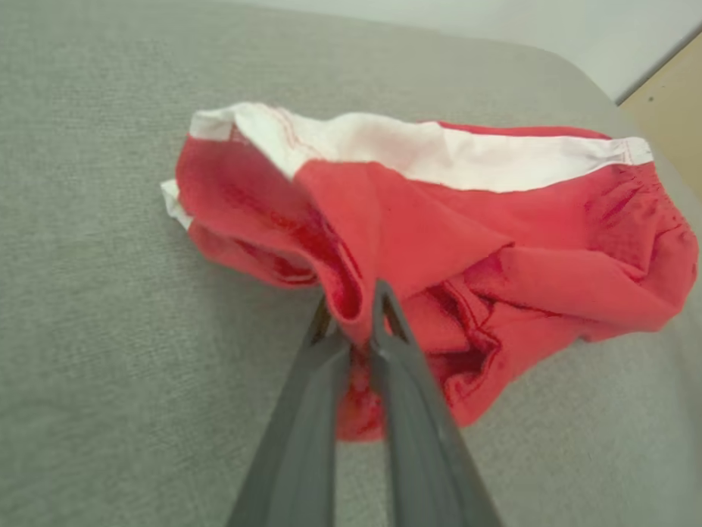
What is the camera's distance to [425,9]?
1.892 feet

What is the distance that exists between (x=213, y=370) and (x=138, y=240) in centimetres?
6.2

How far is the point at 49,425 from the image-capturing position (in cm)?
10.5

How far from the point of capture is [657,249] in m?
0.226

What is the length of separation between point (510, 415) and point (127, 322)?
0.617 feet

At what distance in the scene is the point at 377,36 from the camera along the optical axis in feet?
1.112

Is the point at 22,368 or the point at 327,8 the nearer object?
the point at 22,368

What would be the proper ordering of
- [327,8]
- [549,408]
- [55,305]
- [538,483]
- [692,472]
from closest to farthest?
[55,305] < [538,483] < [549,408] < [692,472] < [327,8]

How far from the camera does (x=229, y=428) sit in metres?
0.128

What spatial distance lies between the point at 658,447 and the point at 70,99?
0.408 m

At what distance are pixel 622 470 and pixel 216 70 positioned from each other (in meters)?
0.354

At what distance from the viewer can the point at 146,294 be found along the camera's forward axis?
0.137 meters

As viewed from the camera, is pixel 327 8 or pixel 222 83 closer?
pixel 222 83

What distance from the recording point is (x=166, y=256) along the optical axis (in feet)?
0.486

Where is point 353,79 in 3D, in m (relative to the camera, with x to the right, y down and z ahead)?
(0.001, -0.144, 0.292)

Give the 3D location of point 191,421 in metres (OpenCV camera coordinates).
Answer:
(-0.055, 0.055, 0.123)

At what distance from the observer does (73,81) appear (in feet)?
0.582

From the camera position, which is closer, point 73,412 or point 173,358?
point 73,412

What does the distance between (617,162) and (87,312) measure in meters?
0.324

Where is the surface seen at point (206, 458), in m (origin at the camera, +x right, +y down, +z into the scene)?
(-0.049, 0.066, 0.120)

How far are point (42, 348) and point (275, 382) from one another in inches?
3.11

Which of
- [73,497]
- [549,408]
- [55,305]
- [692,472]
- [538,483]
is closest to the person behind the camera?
[73,497]

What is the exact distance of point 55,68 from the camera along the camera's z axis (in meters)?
0.178
